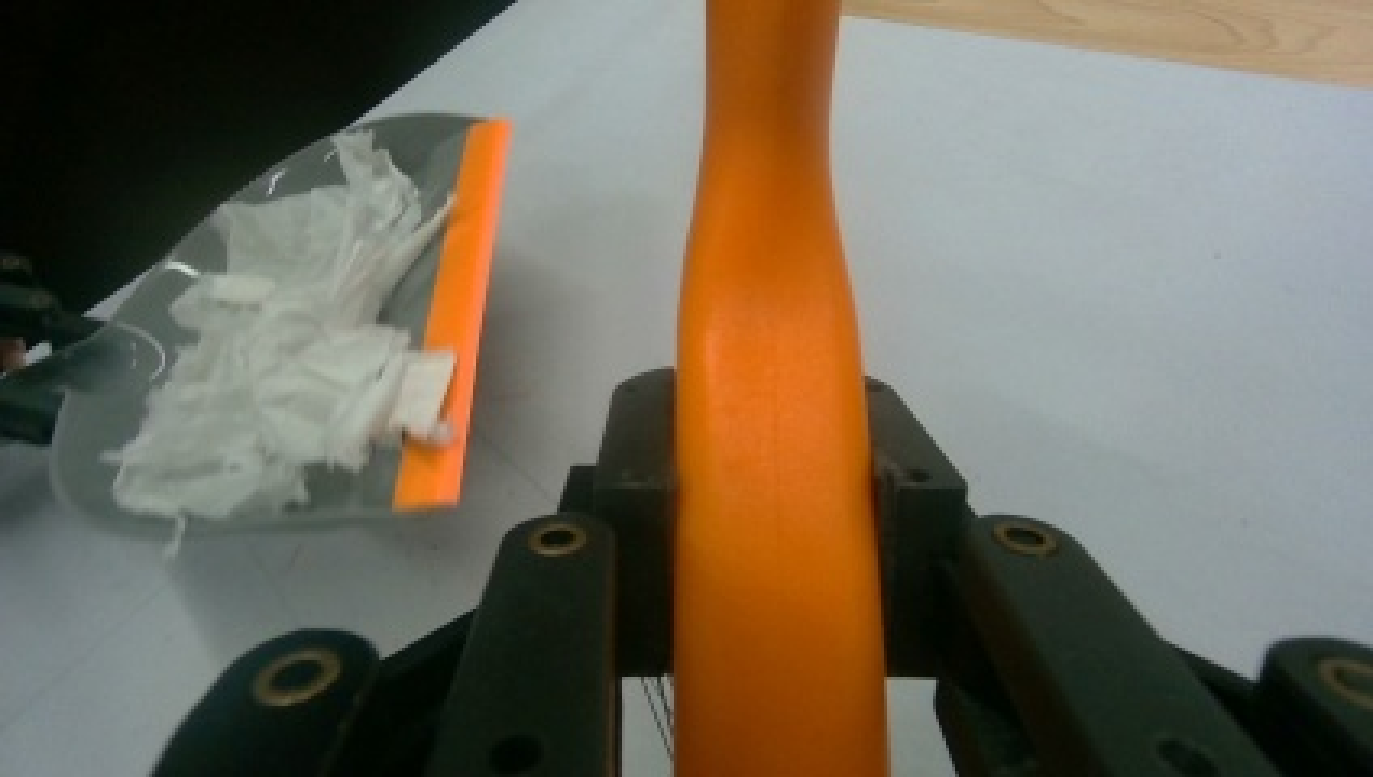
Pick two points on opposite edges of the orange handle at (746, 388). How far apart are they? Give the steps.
Actual size ≈ 2.3 cm
Edges: (678, 388), (862, 388)
Size in pixels = 862 - 678 = 184 px
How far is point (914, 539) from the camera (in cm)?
7.7
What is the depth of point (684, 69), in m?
0.395
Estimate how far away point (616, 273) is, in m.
0.311
